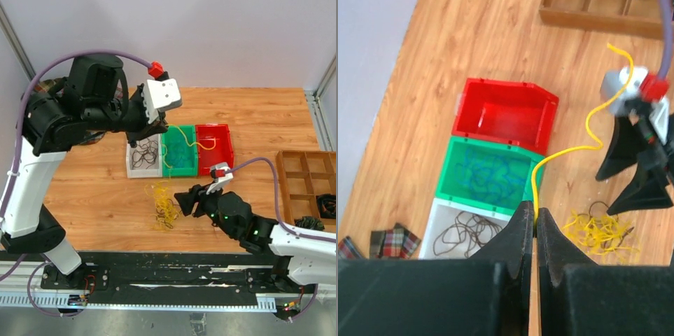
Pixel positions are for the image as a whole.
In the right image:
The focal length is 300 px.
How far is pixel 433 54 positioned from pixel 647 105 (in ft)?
1.981

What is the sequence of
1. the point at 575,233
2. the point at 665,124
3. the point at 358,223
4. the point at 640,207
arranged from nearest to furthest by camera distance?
the point at 665,124
the point at 640,207
the point at 575,233
the point at 358,223

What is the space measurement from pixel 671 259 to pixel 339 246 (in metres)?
0.696

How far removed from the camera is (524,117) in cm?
63.1

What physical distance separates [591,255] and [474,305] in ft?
1.803

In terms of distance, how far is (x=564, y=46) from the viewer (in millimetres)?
631

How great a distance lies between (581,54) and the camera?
61.5 cm

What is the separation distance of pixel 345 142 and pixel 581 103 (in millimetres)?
525

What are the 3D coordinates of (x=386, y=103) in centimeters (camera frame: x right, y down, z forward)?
(-28.5, -15.5, 76.1)

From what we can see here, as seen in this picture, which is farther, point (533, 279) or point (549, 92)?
point (549, 92)

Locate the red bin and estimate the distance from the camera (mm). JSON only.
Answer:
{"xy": [504, 115], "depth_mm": 647}

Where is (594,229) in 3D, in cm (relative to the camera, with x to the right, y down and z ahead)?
(16.5, 11.4, 54.2)

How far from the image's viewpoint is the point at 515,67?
663 mm

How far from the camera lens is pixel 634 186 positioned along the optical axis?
327 millimetres

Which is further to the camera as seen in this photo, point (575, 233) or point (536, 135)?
point (536, 135)

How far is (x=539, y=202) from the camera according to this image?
0.588 meters

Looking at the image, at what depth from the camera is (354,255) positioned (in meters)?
0.699

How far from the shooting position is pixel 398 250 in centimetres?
65.6
